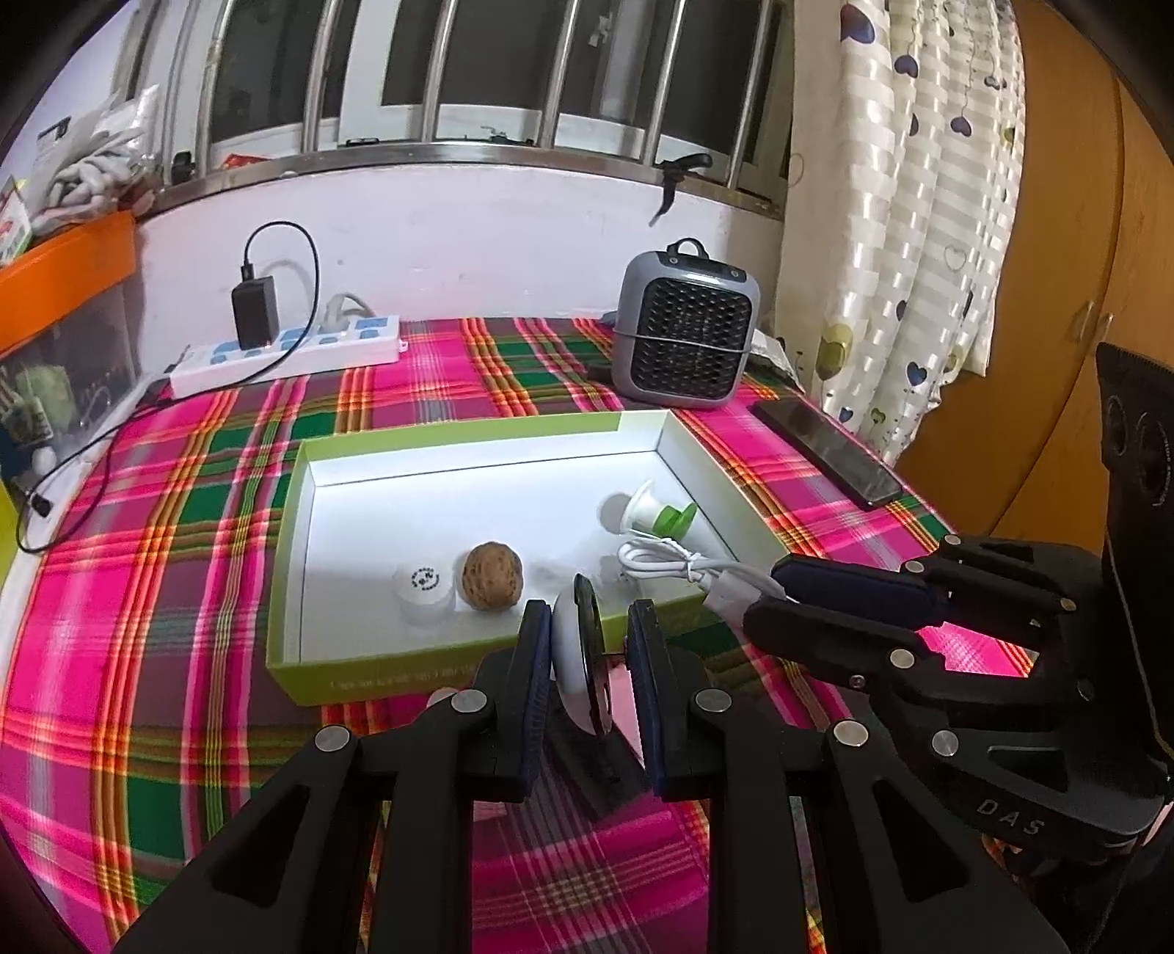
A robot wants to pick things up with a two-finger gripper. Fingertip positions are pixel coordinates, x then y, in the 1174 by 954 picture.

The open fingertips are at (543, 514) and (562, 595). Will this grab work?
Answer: No

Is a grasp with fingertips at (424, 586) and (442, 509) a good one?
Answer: No

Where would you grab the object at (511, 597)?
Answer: [[455, 559], [467, 640]]

